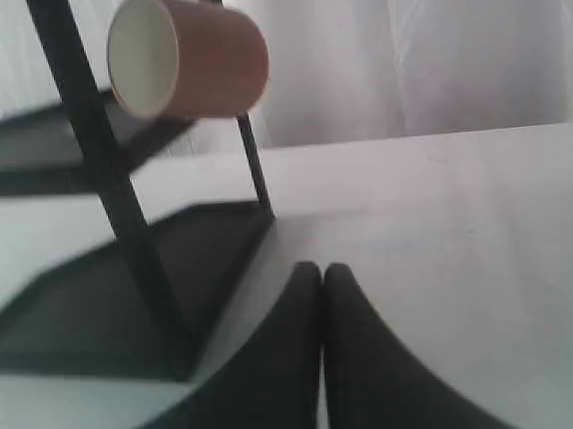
Estimate the gripper-frame move that brings the fingertips to the pink mug at (x=191, y=55).

The fingertips will meet the pink mug at (x=191, y=55) after a gripper-frame move of 8.1cm to the left, 2.9cm up and 23.2cm forward.

How far in front of the tool tip does the rack post at (x=95, y=150) sit along the gripper's axis, ignoring sideways offset?

Only counting the approach direction, the rack post at (x=95, y=150) is forward of the fingertip plane by 19.7cm.

